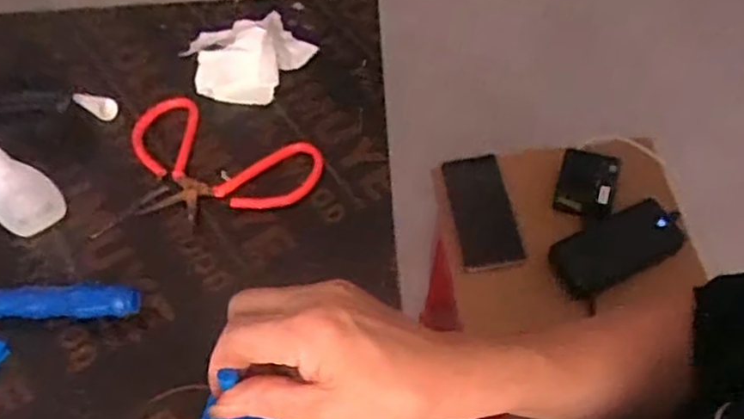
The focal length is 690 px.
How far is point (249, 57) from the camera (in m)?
0.466
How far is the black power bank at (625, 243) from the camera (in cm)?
80.3
